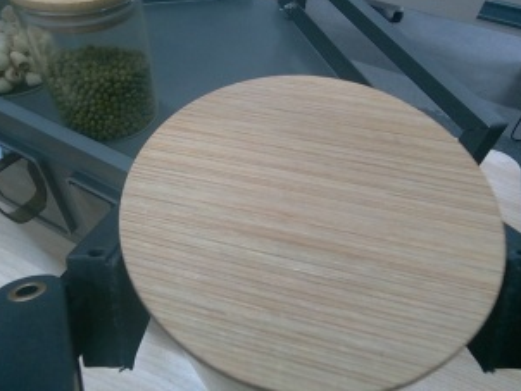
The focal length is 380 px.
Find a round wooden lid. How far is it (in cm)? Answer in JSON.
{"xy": [311, 228], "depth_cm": 6.9}
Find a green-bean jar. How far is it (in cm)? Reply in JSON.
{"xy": [95, 59], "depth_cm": 19.2}
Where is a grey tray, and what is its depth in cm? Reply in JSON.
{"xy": [238, 49], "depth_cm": 31.1}
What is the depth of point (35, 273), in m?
0.29
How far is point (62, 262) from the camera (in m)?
0.30
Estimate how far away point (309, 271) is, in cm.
6.5
